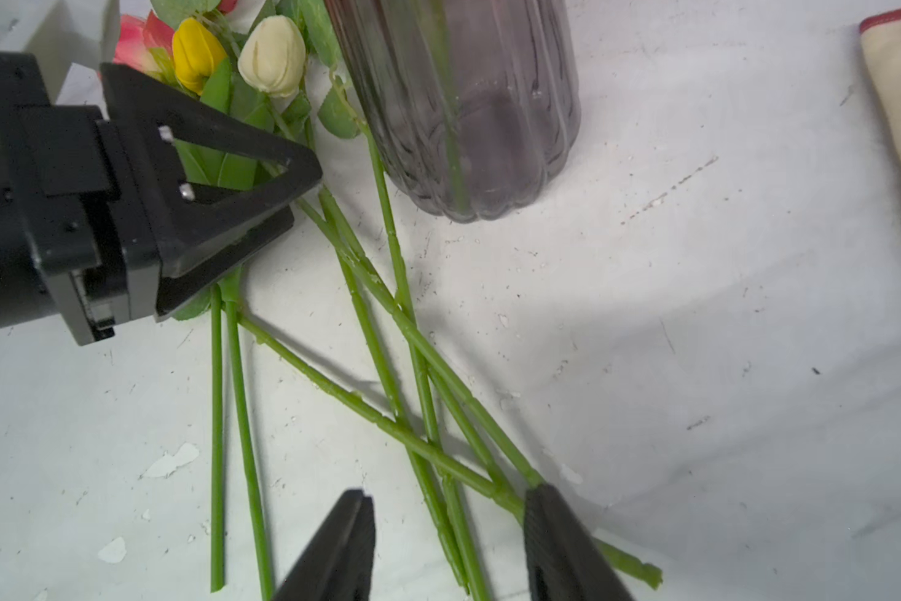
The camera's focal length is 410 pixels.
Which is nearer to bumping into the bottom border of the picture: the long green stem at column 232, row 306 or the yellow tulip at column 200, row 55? the long green stem
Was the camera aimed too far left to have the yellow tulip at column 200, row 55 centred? no
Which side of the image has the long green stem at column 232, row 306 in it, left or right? left
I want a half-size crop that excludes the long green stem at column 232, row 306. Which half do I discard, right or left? left
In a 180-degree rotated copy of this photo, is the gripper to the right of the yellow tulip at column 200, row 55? no
